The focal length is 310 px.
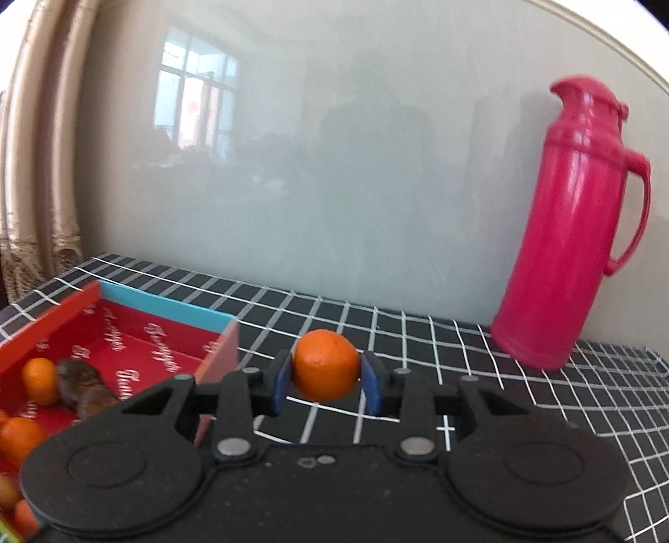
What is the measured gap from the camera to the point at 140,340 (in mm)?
277

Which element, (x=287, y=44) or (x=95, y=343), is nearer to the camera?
(x=95, y=343)

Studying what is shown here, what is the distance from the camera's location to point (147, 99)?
1.311 ft

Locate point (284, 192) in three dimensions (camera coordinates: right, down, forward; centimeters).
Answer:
(-6.0, -13.0, 42.9)

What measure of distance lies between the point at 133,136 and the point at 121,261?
0.224 m

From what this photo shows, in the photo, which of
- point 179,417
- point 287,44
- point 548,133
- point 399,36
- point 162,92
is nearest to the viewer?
point 179,417

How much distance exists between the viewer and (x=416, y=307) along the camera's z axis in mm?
456

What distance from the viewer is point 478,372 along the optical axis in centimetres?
31.6

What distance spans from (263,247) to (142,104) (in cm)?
34.9

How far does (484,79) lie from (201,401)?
1.547ft

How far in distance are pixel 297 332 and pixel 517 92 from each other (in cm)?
44.7

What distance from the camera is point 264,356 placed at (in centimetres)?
30.3

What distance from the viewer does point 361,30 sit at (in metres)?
0.323

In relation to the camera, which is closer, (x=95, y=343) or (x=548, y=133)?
(x=95, y=343)

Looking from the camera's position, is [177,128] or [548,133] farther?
[177,128]

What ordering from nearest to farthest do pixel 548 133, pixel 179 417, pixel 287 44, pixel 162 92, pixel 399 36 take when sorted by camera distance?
pixel 179 417 → pixel 548 133 → pixel 399 36 → pixel 287 44 → pixel 162 92

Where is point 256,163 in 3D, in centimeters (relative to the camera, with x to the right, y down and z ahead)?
(-10.2, -17.5, 41.9)

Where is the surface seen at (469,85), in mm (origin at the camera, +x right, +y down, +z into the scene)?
(195, -271, 328)

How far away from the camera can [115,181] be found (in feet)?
1.523

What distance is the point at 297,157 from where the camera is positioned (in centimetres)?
40.8

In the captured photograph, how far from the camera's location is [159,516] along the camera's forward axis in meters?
0.033

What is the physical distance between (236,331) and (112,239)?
1.502ft

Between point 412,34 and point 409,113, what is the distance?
0.126 metres
